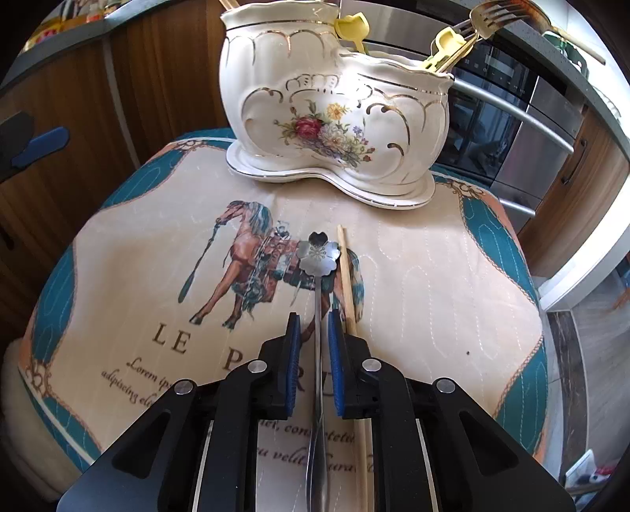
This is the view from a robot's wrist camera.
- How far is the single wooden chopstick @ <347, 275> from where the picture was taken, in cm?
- 15 cm
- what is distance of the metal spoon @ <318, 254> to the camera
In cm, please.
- 16 cm
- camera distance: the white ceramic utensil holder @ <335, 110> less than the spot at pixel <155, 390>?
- No
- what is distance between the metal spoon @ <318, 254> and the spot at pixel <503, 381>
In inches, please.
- 6 in
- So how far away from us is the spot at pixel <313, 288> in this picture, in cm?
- 14 cm
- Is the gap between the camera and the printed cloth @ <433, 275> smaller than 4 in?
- No
